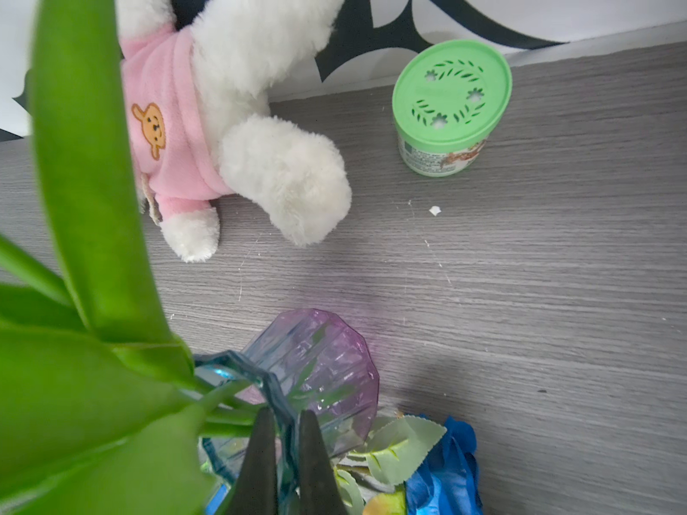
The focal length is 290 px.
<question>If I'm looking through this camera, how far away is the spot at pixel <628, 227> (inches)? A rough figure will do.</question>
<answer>I'd say 8 in.</answer>
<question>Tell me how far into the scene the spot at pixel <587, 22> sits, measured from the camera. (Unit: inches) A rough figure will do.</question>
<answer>Estimated at 9 in.</answer>
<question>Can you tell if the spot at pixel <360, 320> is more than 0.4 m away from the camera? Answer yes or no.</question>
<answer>No.</answer>
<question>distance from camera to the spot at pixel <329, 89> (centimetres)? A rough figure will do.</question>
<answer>Roughly 28 cm.</answer>
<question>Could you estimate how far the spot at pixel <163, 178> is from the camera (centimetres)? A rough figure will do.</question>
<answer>Looks like 23 cm.</answer>
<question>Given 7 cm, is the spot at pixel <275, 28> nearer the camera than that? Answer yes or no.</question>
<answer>No.</answer>
